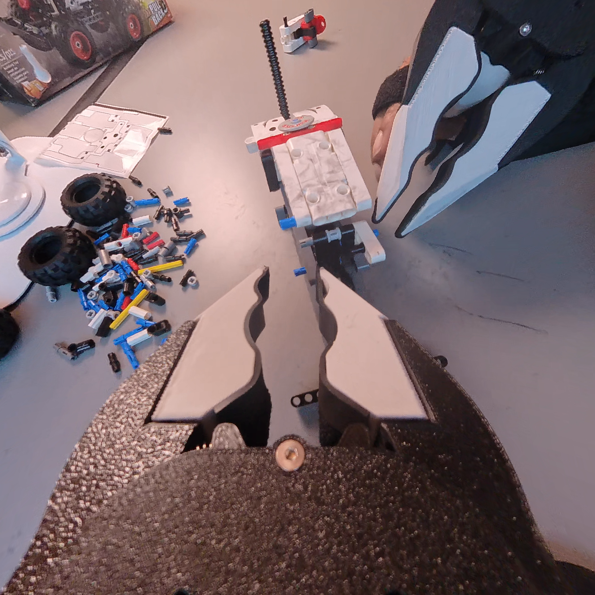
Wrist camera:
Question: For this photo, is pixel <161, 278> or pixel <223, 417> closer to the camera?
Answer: Pixel <223, 417>

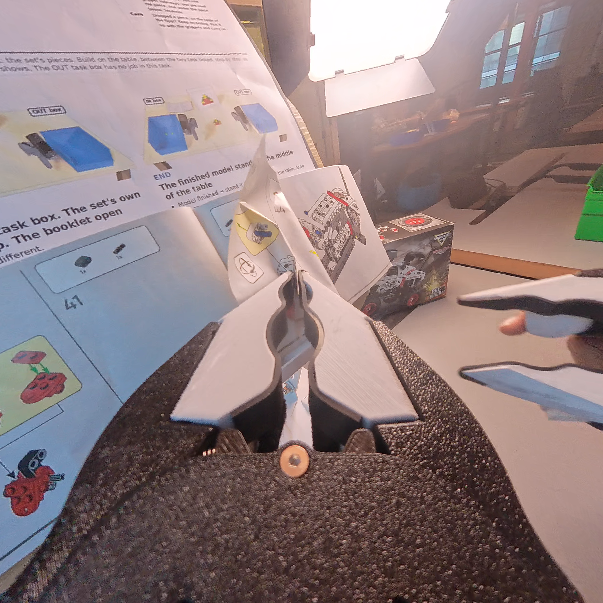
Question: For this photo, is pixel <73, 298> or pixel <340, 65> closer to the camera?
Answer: Pixel <73, 298>

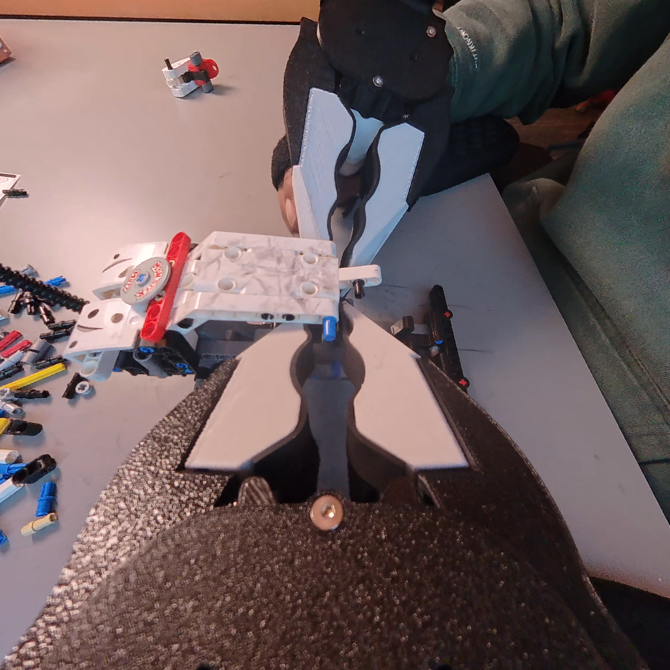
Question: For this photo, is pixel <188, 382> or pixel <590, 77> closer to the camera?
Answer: Pixel <188, 382>

